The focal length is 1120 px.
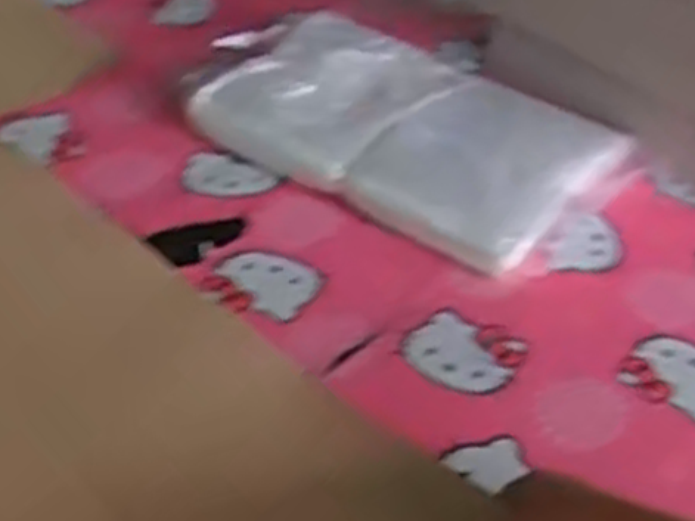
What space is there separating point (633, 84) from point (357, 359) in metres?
0.39

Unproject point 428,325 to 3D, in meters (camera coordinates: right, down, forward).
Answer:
(0.059, 0.047, 0.813)

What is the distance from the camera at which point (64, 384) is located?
683 mm

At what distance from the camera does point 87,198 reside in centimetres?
93.5

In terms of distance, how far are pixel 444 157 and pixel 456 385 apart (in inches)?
8.99

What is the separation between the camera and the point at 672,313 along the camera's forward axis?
0.85m

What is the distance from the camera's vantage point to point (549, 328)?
32.13 inches

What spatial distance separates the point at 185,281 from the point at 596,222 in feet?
1.12

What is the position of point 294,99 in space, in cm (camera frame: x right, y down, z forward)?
(-4.6, -14.1, 98.6)

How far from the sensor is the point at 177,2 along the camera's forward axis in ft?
3.90

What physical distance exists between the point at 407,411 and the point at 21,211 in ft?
1.11

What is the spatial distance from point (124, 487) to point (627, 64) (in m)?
0.60

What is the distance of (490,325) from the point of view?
82.2cm

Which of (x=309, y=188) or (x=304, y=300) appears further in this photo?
(x=309, y=188)

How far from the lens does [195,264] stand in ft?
2.82

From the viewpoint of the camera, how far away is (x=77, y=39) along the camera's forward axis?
111.3 cm

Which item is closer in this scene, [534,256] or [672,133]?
[534,256]

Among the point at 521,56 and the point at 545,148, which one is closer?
the point at 545,148

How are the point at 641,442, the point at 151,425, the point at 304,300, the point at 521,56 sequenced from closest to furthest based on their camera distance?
the point at 151,425
the point at 641,442
the point at 304,300
the point at 521,56

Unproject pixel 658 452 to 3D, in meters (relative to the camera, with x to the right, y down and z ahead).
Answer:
(0.205, 0.126, 0.737)

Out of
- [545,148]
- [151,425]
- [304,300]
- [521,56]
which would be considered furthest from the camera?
[521,56]

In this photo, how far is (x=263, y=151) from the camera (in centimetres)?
94.3

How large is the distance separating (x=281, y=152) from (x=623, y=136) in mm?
308
